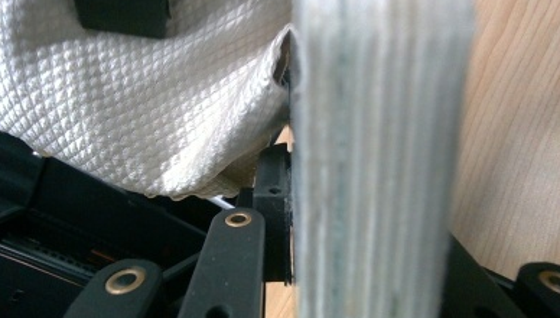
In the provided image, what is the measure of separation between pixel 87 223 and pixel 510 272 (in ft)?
6.442

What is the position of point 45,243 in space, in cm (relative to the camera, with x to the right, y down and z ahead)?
(-126.7, 45.6, 167.7)

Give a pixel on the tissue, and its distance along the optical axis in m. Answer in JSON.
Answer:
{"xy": [140, 101], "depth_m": 0.103}

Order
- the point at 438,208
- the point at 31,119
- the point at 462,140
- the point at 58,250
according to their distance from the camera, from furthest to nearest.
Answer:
1. the point at 58,250
2. the point at 462,140
3. the point at 31,119
4. the point at 438,208

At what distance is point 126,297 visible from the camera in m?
0.054

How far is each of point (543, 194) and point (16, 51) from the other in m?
0.237

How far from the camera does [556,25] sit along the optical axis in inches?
8.68

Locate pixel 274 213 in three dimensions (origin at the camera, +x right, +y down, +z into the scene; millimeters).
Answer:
(-1, 15, 86)

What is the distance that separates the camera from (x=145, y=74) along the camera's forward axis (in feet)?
0.329

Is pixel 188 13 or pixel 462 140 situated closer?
pixel 188 13

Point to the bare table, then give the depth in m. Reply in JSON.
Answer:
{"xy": [528, 132], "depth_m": 0.193}

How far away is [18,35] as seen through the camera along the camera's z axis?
8.7 centimetres

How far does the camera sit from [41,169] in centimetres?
151.1

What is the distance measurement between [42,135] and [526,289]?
13.2 centimetres

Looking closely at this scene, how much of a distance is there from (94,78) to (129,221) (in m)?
1.765

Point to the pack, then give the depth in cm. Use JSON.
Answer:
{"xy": [377, 161], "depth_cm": 4.8}

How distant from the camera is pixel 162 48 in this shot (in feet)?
0.324

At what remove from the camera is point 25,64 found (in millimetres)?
91

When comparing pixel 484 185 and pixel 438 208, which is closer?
pixel 438 208

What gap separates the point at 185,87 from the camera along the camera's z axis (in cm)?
10.6
